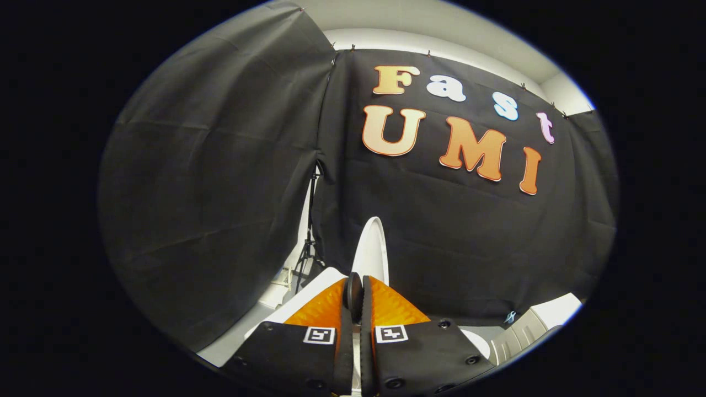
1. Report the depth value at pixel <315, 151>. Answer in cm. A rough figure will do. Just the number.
106
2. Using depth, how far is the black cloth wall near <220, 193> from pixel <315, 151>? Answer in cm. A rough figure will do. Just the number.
67
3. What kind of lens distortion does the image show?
Strong fisheye distortion, with dark corners.
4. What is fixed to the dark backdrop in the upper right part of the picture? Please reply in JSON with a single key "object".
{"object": "colourful decorative letters"}
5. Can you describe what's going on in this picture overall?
A wide-angle fisheye view looks past a gripper with orange and black fingers, which appears to be holding a white, rounded object. Behind it, black cloth hangs as a backdrop, with colourful letters spelling "Fast UMI" on it. Some white items and part of a stand can be seen around the lower edges.
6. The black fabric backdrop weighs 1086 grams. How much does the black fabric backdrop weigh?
1086 grams
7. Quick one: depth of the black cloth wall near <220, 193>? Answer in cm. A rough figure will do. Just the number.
54
